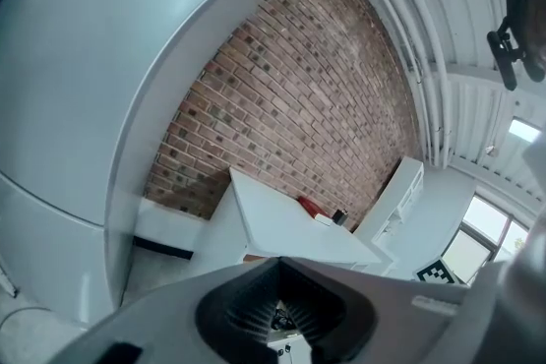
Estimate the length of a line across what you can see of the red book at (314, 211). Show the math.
Physical size ~ 30.7 cm
Edge pixels: (299, 196), (329, 225)
Apparent size = sqrt((329 - 299)**2 + (225 - 196)**2) = 42 px
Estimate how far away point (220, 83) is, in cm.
62.3
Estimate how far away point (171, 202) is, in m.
0.776
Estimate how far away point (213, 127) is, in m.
0.709
